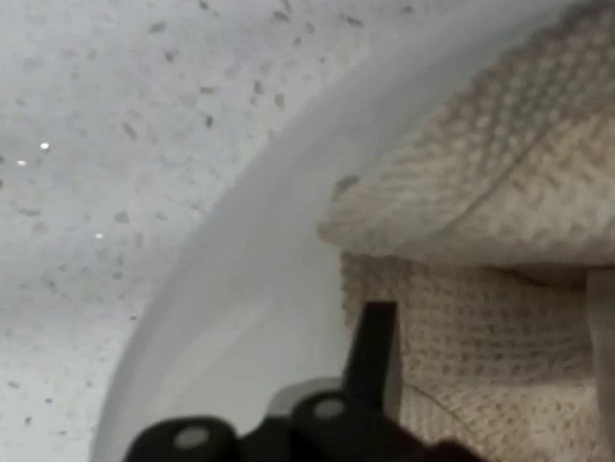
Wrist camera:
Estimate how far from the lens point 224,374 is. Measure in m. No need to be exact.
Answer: About 0.22 m.
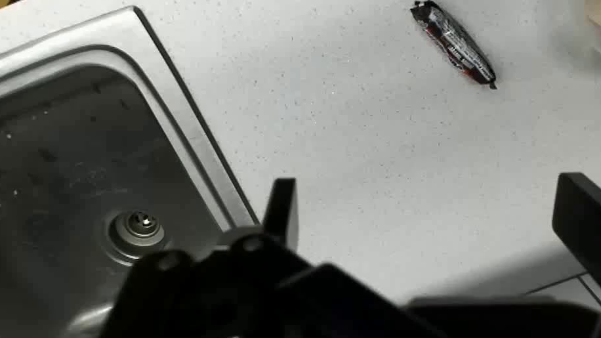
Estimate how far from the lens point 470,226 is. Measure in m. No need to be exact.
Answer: About 0.65 m.
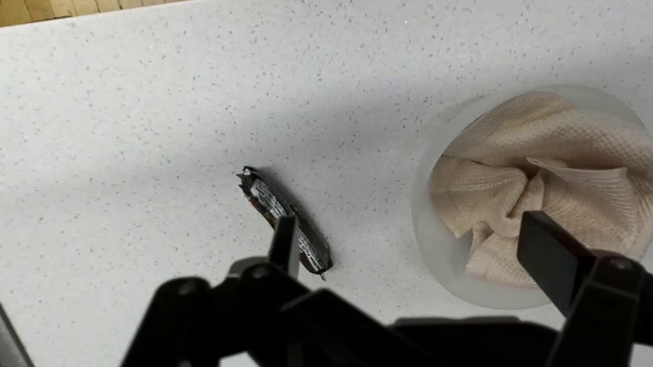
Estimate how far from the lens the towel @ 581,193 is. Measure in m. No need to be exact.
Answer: About 0.34 m.
